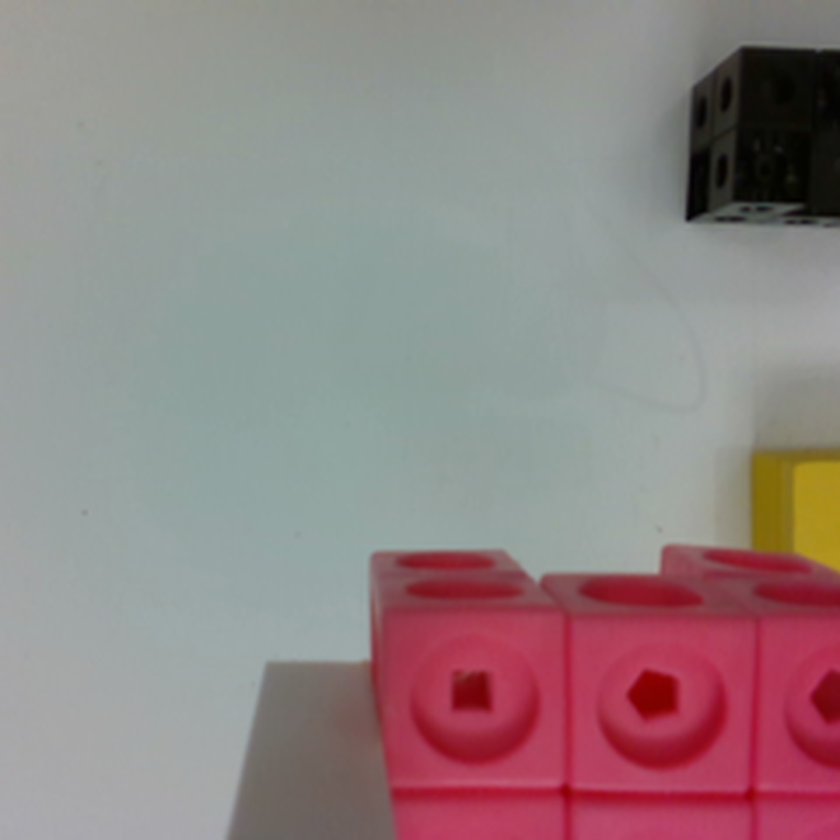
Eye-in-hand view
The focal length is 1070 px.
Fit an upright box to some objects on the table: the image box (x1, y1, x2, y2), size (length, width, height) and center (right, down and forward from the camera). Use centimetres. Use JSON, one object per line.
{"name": "black cube block", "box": [700, 130, 808, 224], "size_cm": [2.1, 2.0, 3.5], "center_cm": [8.5, -6.2, 29.3]}

